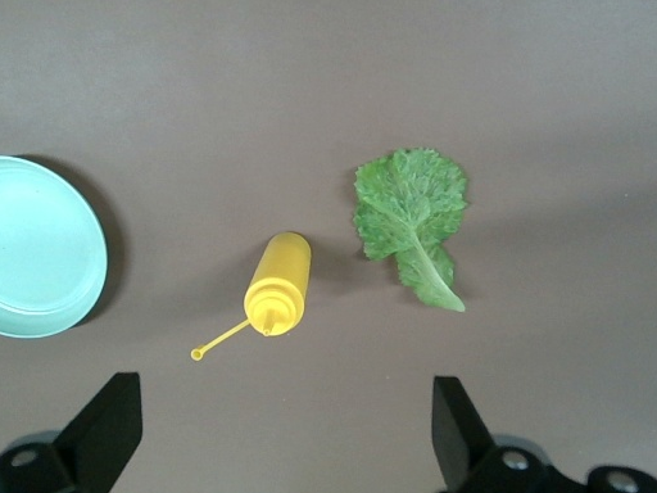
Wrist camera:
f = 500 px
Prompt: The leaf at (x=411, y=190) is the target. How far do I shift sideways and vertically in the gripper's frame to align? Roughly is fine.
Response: Go 10 centimetres right and 4 centimetres up.

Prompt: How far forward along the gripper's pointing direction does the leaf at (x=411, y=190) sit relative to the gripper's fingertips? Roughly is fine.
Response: Roughly 33 centimetres ahead of the tips.

